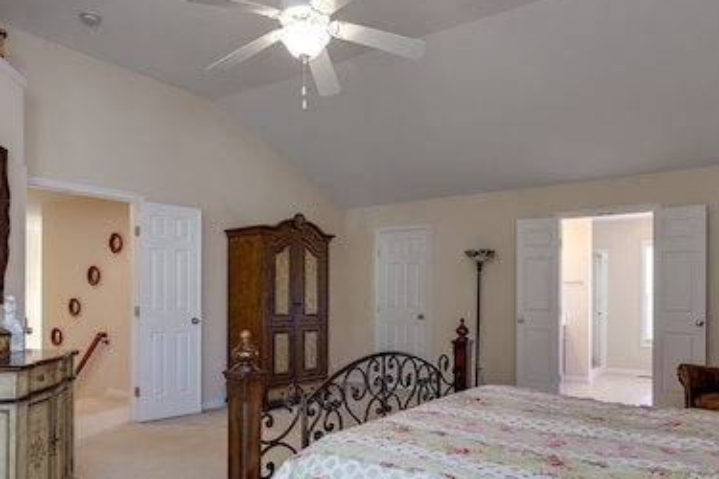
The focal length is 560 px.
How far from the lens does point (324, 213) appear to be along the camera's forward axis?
7278 millimetres

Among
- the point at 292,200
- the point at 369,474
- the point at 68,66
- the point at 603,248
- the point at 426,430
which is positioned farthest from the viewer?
the point at 603,248

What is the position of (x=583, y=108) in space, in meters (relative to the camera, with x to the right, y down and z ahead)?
(1.95, -1.11, 5.01)

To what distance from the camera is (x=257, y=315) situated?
5.57m

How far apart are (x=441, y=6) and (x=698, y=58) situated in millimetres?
1940

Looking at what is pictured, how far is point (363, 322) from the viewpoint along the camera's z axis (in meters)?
7.33

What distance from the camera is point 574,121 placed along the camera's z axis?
5198 mm

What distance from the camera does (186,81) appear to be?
5515 millimetres

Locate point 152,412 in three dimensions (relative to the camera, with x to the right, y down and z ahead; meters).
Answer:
(-1.90, 1.60, 5.00)

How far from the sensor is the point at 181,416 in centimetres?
519

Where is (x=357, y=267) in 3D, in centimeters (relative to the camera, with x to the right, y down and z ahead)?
(-2, 40, 749)

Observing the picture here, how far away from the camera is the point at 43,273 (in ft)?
21.8

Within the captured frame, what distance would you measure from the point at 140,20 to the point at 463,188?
377 cm

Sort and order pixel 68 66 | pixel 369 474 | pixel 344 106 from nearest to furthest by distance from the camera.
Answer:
pixel 369 474, pixel 68 66, pixel 344 106

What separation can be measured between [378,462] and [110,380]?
17.9 ft

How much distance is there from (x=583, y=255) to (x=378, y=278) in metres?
2.99

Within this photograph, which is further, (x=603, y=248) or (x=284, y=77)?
(x=603, y=248)

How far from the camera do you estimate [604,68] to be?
455 cm

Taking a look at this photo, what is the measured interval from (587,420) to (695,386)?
2.30 metres

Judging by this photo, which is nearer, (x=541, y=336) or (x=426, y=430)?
(x=426, y=430)

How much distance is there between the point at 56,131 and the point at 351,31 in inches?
114

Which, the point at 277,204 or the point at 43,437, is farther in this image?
the point at 277,204

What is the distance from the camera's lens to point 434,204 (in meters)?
6.96
